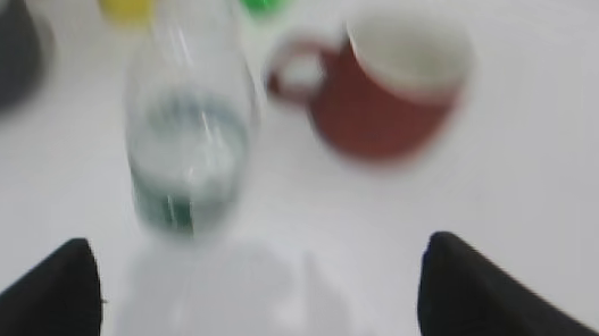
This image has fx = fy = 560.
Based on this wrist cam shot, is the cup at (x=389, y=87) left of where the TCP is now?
No

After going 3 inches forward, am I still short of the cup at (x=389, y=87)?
Yes

